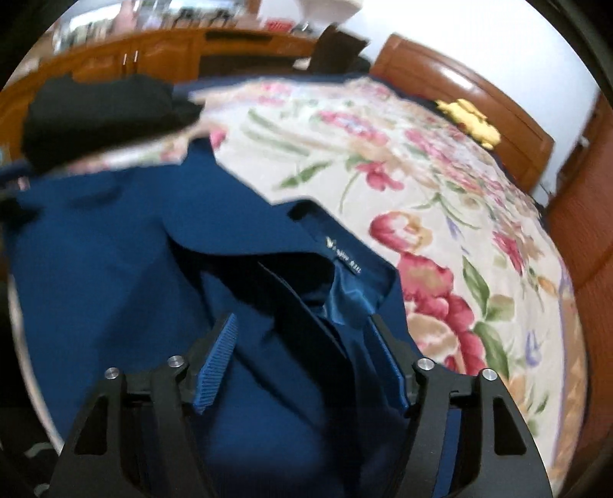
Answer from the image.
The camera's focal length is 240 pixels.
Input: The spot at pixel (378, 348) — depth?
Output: 8.8 cm from the camera.
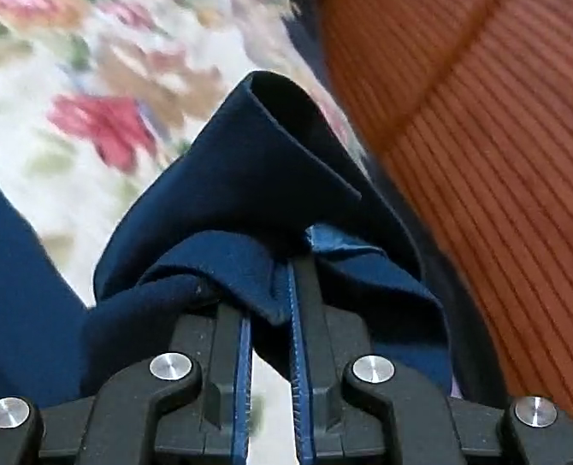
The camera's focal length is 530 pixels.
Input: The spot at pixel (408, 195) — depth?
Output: 91.0 cm from the camera.
